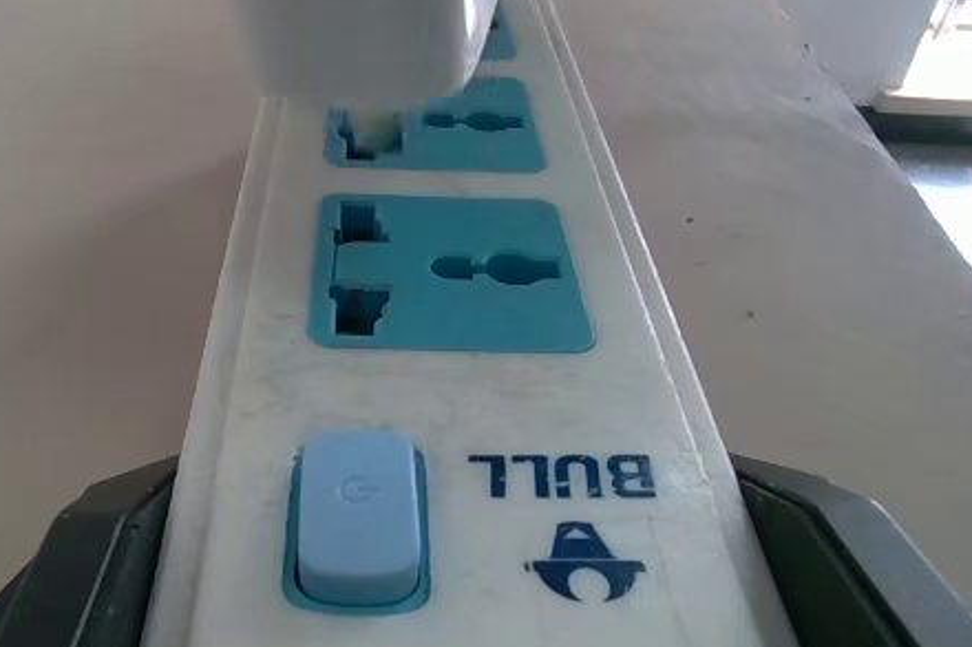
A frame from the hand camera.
Could you tell me the width of the switch at (361, 502)? Tell me briefly.
Around 0.4 inches across.

How far is the switch at (361, 502) from where the picture was taken? Tell me briefly.
Estimated at 3.1 inches.

